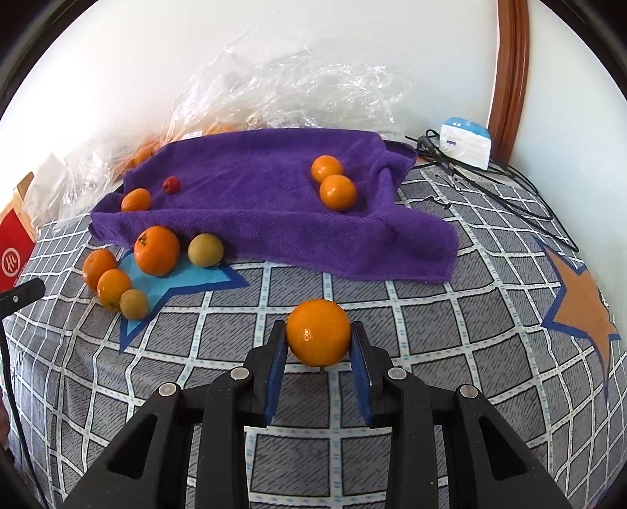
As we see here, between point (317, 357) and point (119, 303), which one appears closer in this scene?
point (317, 357)

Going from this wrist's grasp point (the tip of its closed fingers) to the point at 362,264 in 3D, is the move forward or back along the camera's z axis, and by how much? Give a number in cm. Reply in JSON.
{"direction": "forward", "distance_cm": 2.8}

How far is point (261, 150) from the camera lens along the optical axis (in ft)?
0.99

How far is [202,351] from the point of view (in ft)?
0.42

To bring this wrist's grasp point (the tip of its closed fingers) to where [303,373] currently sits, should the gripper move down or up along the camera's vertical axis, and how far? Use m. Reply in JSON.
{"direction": "down", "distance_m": 0.021}

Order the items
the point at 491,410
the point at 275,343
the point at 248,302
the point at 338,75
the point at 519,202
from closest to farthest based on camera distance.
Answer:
the point at 491,410 → the point at 275,343 → the point at 248,302 → the point at 519,202 → the point at 338,75

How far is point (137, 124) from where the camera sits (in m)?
0.37

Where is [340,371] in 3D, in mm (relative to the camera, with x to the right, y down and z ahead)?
(12, 56, 121)

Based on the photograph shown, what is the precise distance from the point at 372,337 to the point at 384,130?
1.154 feet

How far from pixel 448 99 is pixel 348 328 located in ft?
1.73

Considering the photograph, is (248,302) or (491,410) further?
(248,302)

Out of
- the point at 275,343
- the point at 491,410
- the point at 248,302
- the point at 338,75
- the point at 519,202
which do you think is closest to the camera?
the point at 491,410

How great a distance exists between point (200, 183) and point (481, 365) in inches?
12.82

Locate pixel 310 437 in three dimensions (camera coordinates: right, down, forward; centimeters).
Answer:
(-0.4, 8.4, 9.7)

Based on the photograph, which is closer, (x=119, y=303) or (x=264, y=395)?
(x=264, y=395)

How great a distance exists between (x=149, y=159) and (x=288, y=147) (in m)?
0.21

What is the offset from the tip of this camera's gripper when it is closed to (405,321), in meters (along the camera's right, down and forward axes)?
(0.052, -0.003, 0.010)

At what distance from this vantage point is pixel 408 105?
382 millimetres

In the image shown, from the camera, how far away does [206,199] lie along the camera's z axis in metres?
0.23

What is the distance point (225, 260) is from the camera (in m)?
0.18

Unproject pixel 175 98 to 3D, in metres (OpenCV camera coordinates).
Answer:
(-0.271, -0.319, 0.315)

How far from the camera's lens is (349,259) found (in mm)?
157

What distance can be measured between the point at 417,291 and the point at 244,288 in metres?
0.12

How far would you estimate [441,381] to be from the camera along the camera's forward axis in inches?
4.38

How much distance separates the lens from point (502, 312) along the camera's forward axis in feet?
0.42

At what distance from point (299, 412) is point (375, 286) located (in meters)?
0.09

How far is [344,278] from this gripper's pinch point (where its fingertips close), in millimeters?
48
